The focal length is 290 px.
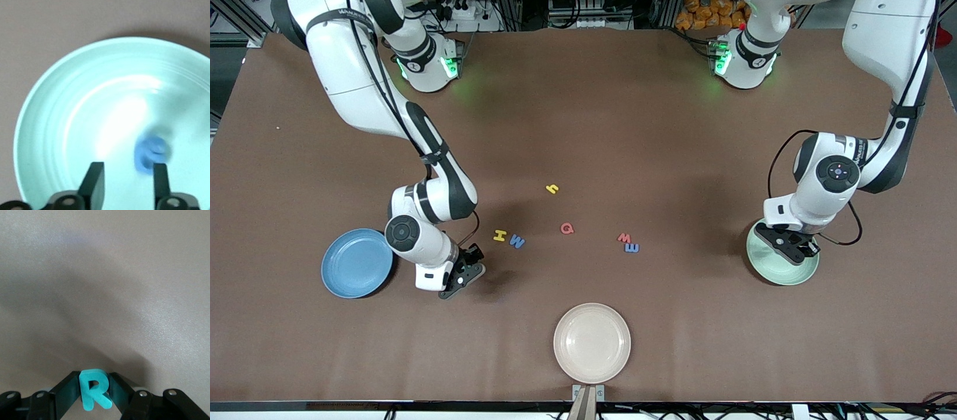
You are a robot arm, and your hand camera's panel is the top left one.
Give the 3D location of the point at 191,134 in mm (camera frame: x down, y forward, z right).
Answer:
(22, 215, 65)

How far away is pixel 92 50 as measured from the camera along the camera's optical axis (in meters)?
0.21

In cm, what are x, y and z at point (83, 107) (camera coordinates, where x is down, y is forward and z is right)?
(0.2, 24.1, -1.7)

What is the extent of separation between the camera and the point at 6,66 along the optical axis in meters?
0.27

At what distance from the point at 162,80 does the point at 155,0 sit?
5.9 cm

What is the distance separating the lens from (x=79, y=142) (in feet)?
0.82

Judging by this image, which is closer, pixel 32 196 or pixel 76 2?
pixel 76 2

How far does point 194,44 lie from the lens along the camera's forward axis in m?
0.20

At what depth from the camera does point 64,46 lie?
0.788ft

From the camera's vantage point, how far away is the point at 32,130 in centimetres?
24.6

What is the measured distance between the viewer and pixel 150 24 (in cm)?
21.0

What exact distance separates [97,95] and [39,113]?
0.05 meters

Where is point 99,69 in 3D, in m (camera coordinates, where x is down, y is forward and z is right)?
(-0.027, 0.224, -0.004)

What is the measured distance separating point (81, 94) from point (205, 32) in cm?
10.6

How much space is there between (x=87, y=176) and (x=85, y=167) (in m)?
0.11

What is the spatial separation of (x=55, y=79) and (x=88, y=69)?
0.03 metres

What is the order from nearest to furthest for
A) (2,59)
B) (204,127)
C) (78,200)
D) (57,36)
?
(78,200) → (204,127) → (57,36) → (2,59)

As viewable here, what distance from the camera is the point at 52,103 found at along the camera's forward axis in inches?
9.51

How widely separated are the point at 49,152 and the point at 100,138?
0.154 ft

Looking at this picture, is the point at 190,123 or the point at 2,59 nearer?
the point at 190,123

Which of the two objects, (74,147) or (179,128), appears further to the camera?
(74,147)

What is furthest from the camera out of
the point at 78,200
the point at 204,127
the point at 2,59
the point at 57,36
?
the point at 2,59

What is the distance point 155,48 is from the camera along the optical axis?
0.20 metres
